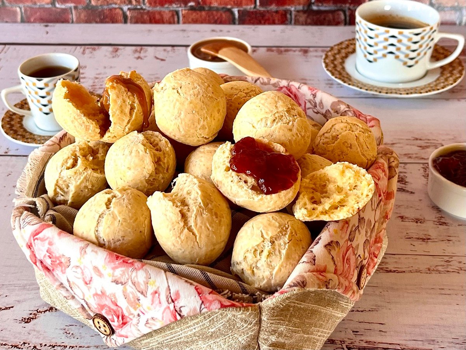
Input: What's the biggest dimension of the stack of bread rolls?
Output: approximately 9.3 inches
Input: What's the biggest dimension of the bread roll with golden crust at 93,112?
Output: approximately 3.0 inches
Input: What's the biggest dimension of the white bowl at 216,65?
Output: approximately 2.7 inches
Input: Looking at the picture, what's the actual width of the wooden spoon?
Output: approximately 0.8 inches
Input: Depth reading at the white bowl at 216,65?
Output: approximately 32.0 inches
